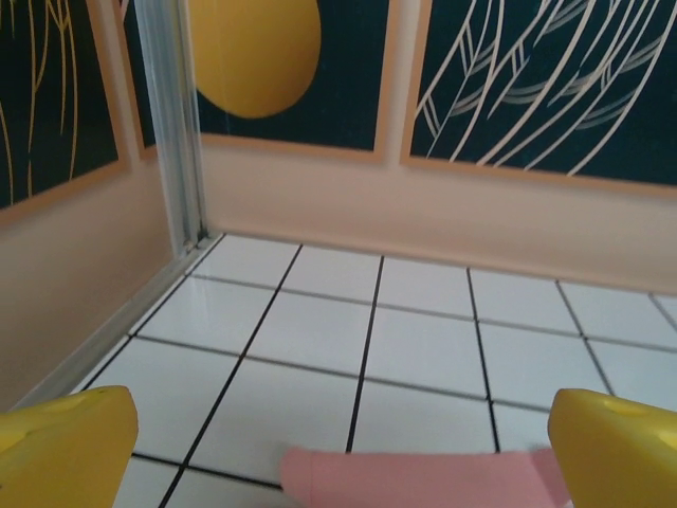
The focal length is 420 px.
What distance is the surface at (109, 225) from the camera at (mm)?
422 millimetres
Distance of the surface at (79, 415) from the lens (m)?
0.076 metres
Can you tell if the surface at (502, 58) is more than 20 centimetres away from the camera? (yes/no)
yes
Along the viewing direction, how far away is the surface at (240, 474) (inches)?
10.1 inches
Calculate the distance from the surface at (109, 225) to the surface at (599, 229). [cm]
53.3 centimetres
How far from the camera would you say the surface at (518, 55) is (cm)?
41.3 centimetres
